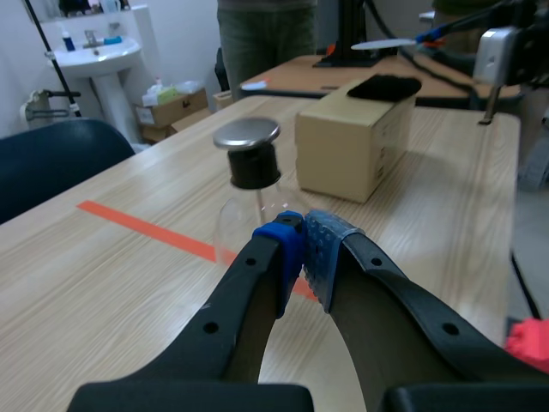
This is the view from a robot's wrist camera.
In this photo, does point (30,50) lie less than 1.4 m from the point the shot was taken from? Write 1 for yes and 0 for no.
0
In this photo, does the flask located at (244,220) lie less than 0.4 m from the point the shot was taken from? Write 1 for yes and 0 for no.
1
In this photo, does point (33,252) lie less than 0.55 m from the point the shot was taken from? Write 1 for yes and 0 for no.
1
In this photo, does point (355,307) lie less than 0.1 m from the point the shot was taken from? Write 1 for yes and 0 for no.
1
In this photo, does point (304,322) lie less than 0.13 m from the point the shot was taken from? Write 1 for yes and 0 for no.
0
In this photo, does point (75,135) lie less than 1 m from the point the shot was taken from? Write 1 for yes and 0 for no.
1
